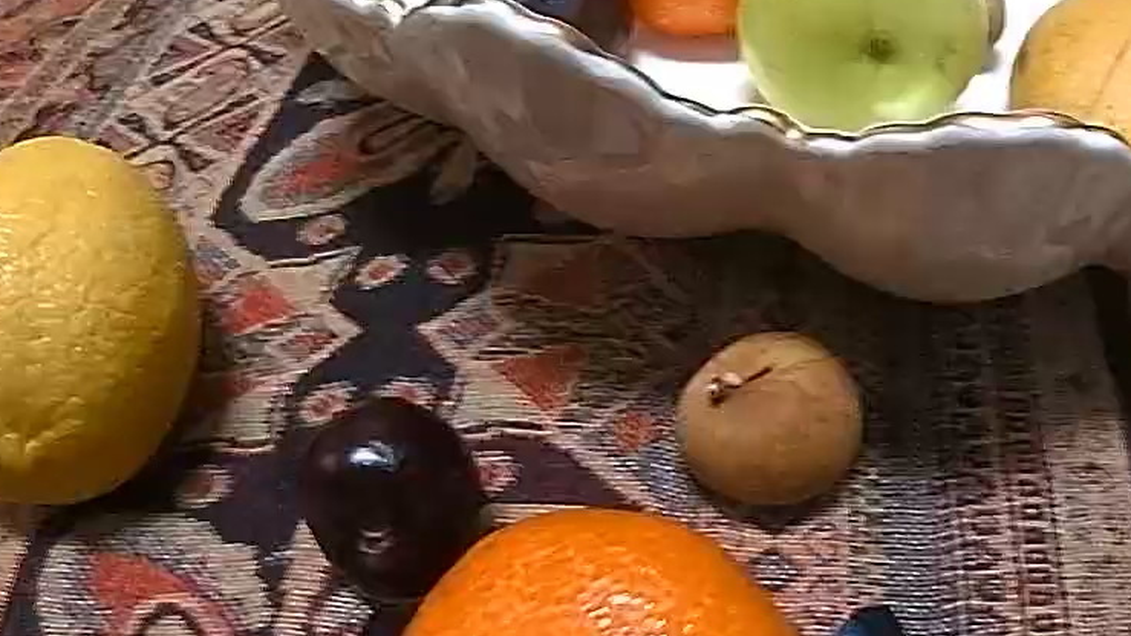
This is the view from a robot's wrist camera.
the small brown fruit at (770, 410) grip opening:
2.6 cm
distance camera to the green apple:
15.5 cm
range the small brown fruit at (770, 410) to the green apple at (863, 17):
7.7 cm
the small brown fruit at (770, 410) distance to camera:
12.7 cm
